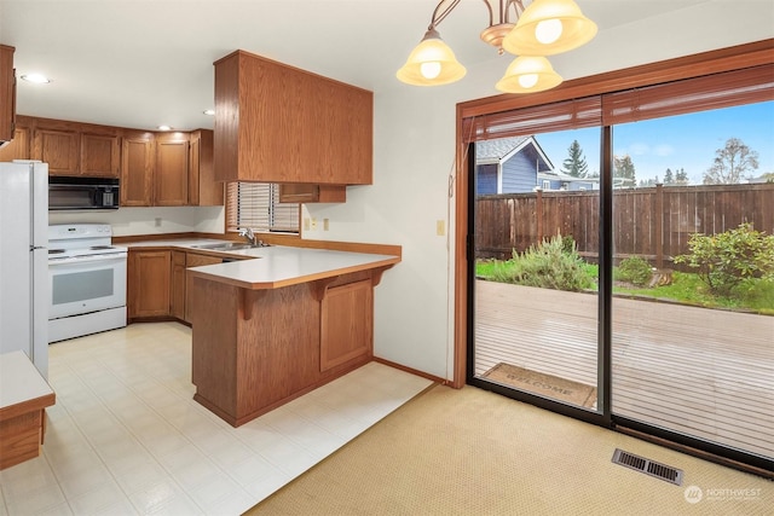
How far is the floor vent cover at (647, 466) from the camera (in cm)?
206.2
